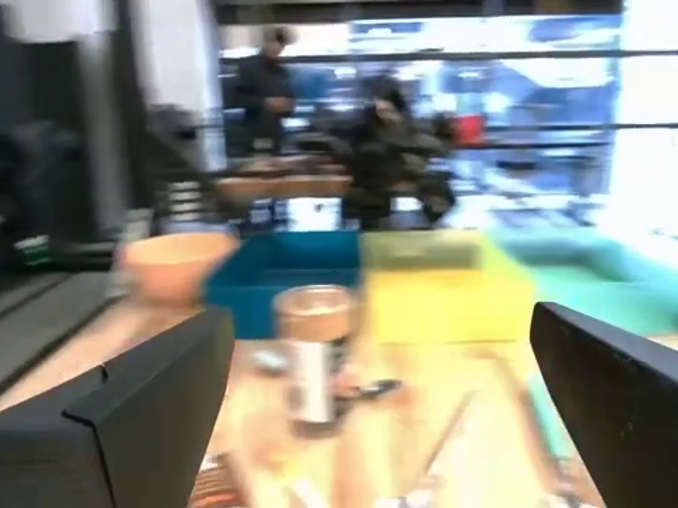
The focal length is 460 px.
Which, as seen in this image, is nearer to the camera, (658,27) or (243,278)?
(243,278)

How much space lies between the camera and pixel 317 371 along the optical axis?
350 millimetres

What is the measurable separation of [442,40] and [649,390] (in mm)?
4132

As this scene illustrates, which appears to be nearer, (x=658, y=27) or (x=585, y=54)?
(x=658, y=27)

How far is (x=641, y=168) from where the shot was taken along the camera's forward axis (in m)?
3.528

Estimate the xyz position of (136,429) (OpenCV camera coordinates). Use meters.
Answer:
(-0.029, 0.026, 0.067)

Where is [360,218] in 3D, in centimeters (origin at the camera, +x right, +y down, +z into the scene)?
(3.6, -5.9, 75.2)

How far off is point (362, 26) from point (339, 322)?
3.904 m

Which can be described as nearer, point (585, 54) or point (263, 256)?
point (263, 256)

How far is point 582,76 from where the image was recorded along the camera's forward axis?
361.5 centimetres

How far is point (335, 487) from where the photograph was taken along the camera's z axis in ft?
1.055

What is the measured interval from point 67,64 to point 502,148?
3.511 m

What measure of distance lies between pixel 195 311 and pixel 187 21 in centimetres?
295.9

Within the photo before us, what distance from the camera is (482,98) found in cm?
380.7

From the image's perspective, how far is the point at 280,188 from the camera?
1.791 m

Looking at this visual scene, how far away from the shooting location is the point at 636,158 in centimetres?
355.0

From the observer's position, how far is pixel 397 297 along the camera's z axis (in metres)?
0.498
